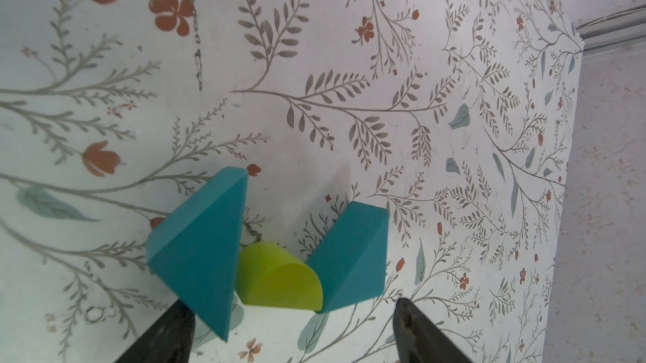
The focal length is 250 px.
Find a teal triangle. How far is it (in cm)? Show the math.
Location: (346, 261)
Edges: (343, 306), (350, 203)
Span in the image = √((350 − 343)² + (306 − 203)²) = 103 px
Physical span ≈ 5.2 cm
Distance = focal length × physical span ÷ span in the image = 250 × 5.2 ÷ 103 = 12.6 cm
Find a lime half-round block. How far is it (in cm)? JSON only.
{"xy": [278, 282], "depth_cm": 9.7}
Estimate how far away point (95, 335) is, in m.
0.094
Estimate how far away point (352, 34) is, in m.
0.150
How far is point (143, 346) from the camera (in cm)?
7.0
